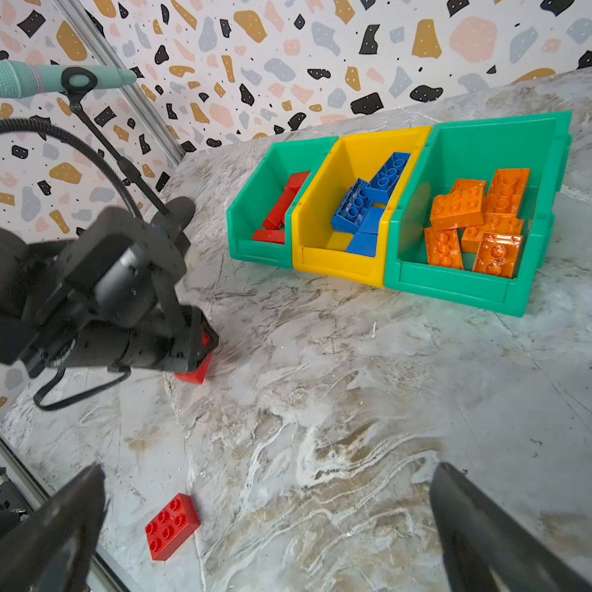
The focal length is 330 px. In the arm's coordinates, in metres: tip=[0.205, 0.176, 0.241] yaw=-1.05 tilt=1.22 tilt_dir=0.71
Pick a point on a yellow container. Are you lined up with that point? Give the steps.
Yellow container: pixel (359, 155)
Going straight down, the gripper lands at: (406, 556)
Gap right in the image ≈ 0.052 m, ignoring height (the point only appears left of the landing spot because of the viewpoint)
Gap up in the image ≈ 0.402 m
Image right, in the arm's axes = (cos(yaw), sin(yaw)) = (cos(-1.05), sin(-1.05)) = (0.498, -0.867)
Image up, in the arm's axes = (-sin(yaw), cos(yaw)) = (0.867, 0.498)
Move = gap right × image right + gap up × image up = 0.052 × (0.498, -0.867) + 0.402 × (0.867, 0.498) = (0.374, 0.155) m
Goal = tip + move = (0.205, 0.176) + (0.374, 0.155) = (0.579, 0.331) m
Distance to move = √(0.374² + 0.155²) = 0.405 m
Lined up (within 0.02 m)? 0.405 ≥ 0.02, so no
